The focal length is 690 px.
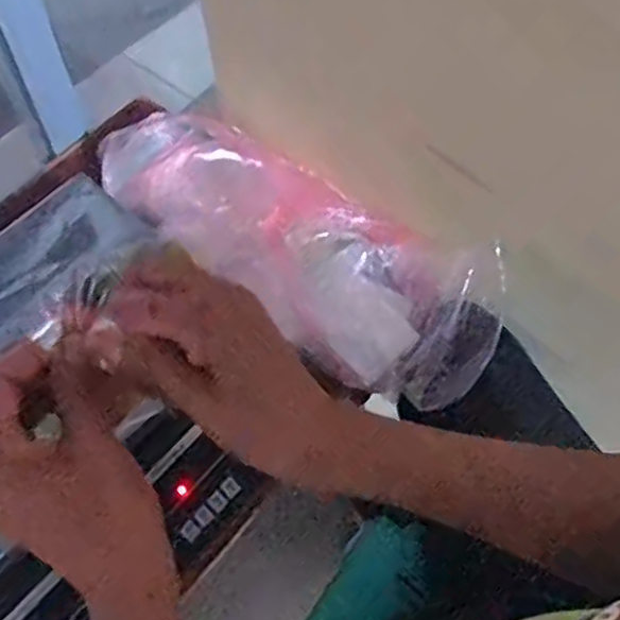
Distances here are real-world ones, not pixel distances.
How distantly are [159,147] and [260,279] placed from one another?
0.20 metres

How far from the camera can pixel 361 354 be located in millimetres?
667

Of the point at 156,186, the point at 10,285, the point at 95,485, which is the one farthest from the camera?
the point at 156,186

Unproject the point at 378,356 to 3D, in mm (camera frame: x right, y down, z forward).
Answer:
(65, 44, 666)

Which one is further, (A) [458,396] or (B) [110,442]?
(A) [458,396]

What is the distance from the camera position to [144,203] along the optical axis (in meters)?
0.66

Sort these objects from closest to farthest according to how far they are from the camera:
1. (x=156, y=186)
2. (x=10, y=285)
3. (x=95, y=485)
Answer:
(x=95, y=485)
(x=10, y=285)
(x=156, y=186)

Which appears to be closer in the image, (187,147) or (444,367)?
(444,367)

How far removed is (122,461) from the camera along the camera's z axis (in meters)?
0.32

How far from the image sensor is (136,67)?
128.3 centimetres

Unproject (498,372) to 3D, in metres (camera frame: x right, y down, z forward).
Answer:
(0.162, 0.053, 0.600)

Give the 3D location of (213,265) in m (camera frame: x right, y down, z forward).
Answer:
(-0.086, -0.040, 0.619)

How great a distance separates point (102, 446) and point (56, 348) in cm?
5.4

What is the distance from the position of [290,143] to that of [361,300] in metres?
0.19

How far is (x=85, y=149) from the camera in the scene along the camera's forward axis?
79.7cm

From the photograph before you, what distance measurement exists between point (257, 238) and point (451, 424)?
0.23 meters

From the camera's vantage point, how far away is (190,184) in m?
0.65

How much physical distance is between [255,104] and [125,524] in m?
0.50

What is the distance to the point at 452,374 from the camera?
598 millimetres

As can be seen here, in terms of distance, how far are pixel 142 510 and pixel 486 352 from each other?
35.6 cm

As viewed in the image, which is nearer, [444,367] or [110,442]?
[110,442]

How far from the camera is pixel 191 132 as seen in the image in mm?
709

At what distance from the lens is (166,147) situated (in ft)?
2.30
